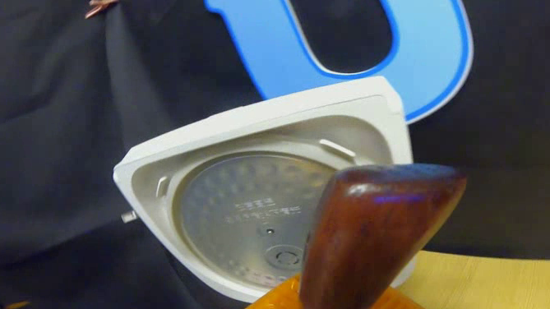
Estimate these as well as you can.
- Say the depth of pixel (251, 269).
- The depth is 22.7cm.
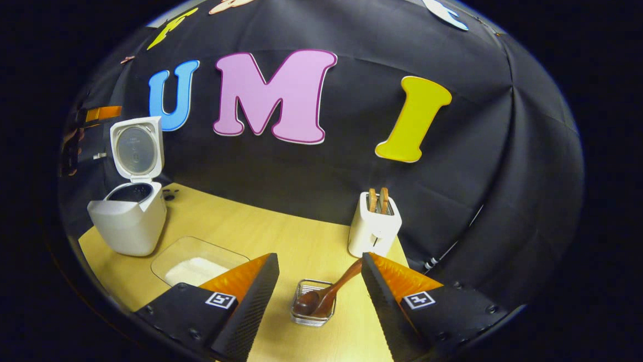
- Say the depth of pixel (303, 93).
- The depth is 40.6cm.
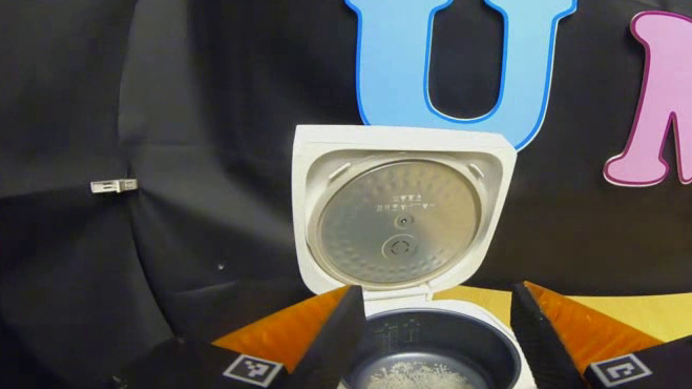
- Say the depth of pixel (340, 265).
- The depth is 38.7cm.
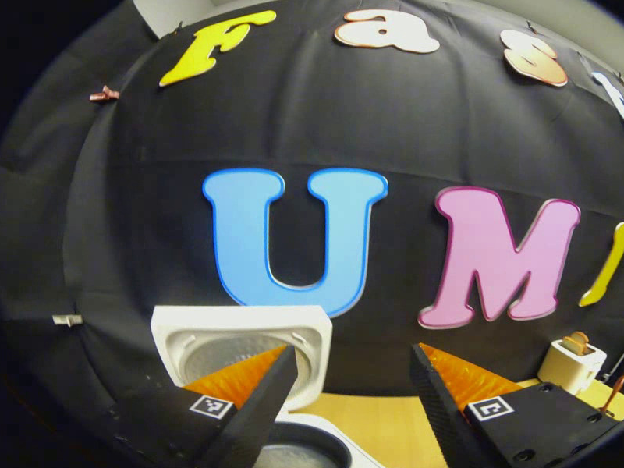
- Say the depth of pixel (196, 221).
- The depth is 46.3cm.
